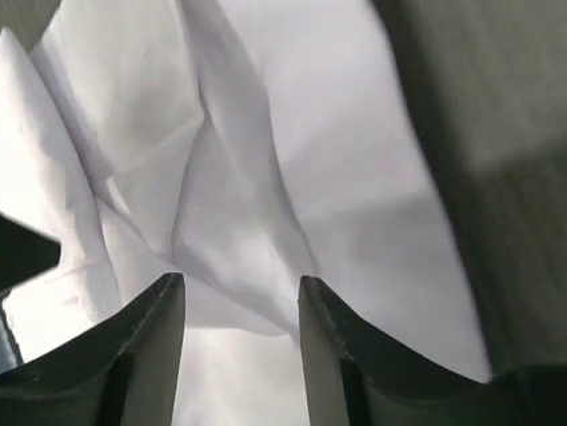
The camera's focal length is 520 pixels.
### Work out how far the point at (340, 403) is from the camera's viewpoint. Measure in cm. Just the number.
8.1

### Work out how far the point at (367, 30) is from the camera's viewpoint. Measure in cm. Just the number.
14.4

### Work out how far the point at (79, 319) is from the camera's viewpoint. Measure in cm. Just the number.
26.4

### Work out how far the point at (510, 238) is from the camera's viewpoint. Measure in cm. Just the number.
14.6

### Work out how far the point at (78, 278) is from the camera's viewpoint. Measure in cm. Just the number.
25.9

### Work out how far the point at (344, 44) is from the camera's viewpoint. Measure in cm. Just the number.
14.8

